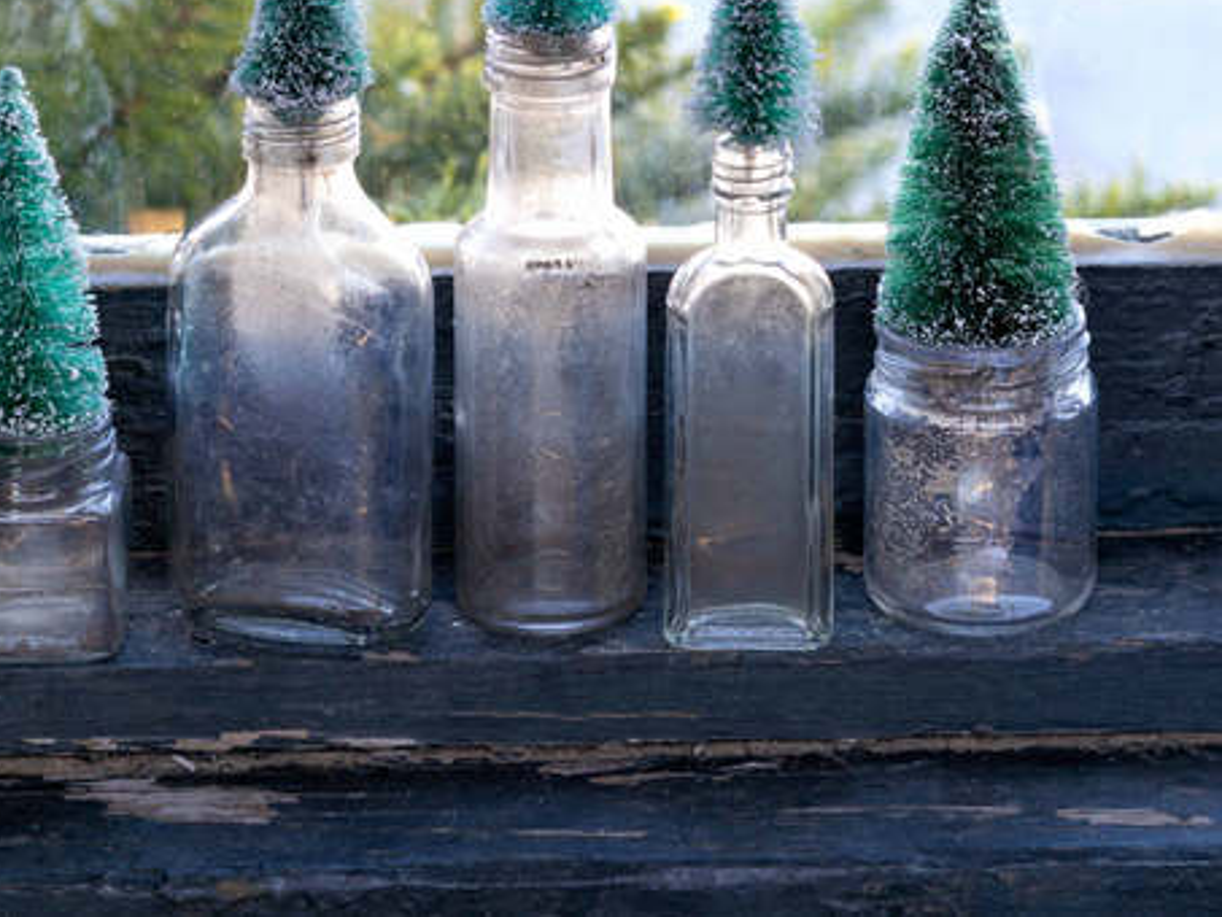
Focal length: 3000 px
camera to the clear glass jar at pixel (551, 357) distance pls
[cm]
80.3 centimetres
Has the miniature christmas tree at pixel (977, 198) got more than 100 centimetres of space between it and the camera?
no
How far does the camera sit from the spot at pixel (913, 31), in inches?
33.6 inches
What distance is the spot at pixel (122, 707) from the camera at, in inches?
31.7 inches
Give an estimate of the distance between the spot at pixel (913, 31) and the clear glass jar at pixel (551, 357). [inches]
5.7 inches
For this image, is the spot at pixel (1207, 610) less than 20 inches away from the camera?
no
